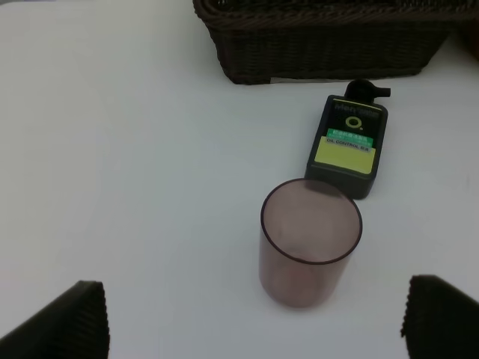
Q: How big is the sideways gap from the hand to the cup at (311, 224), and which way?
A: Right: 5.2 cm
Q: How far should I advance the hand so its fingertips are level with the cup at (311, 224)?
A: 21.7 cm
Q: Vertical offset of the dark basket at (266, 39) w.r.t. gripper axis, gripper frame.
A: Up: 2.7 cm
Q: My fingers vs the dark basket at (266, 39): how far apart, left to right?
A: Right: 2.3 cm
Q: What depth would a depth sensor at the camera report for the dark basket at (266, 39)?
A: 47.4 cm
